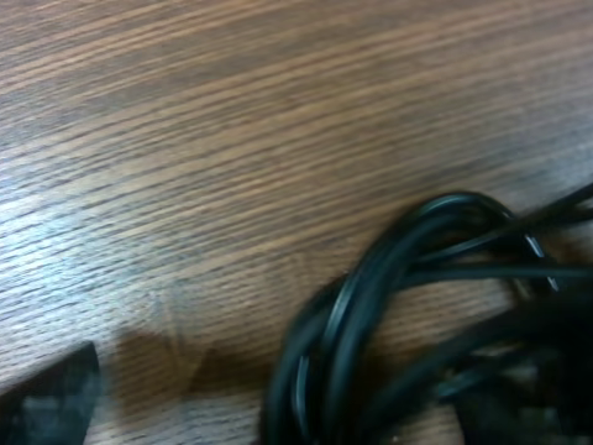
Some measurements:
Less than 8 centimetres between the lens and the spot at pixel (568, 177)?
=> nope
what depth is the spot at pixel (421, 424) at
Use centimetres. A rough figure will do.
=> around 10 centimetres
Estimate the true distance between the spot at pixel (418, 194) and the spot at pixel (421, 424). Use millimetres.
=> around 60 millimetres
